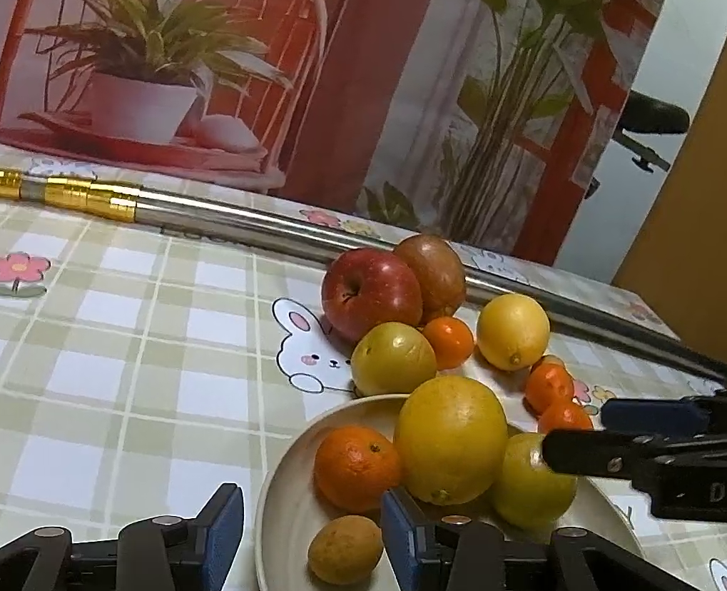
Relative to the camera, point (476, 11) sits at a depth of 667 mm.
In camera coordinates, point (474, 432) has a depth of 223 mm.
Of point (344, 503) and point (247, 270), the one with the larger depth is point (247, 270).
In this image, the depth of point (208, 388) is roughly 262 mm.
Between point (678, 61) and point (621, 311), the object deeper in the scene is point (678, 61).
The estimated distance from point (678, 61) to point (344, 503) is 1433 mm.
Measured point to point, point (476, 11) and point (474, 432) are 652 mm apart.
